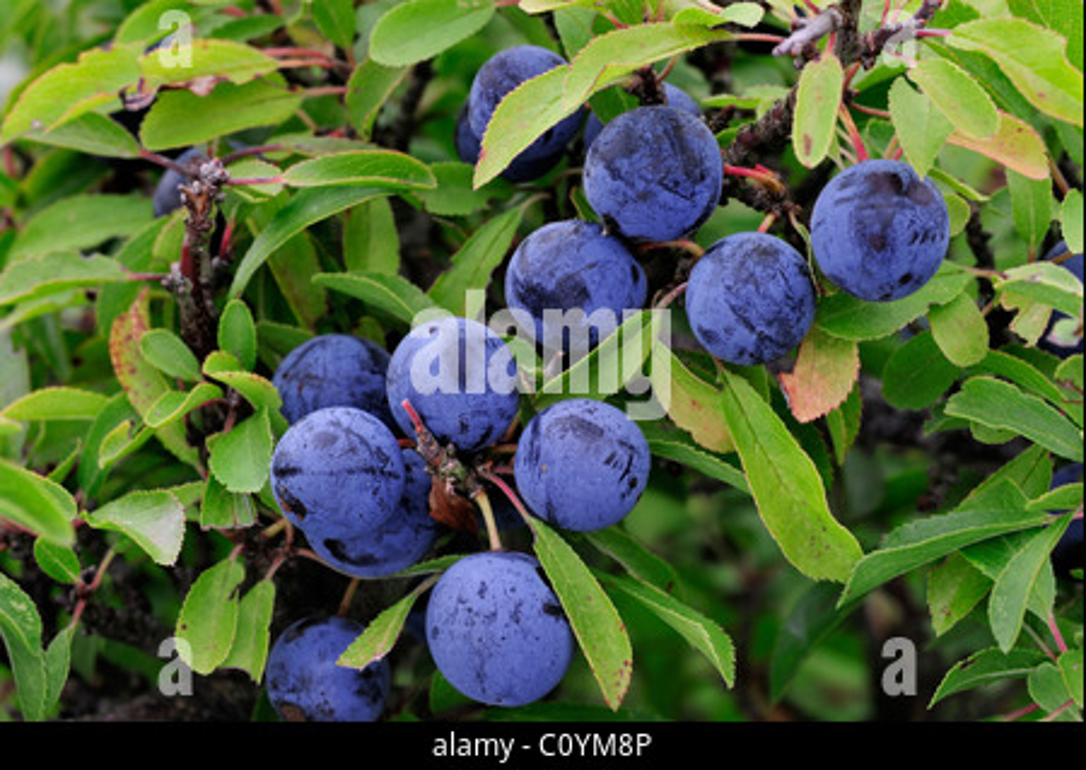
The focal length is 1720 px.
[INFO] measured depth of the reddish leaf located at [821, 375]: 15.3 centimetres
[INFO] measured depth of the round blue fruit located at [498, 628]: 14.2 centimetres
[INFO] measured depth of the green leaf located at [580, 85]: 14.1 centimetres
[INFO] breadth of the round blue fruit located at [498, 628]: 1.1 centimetres
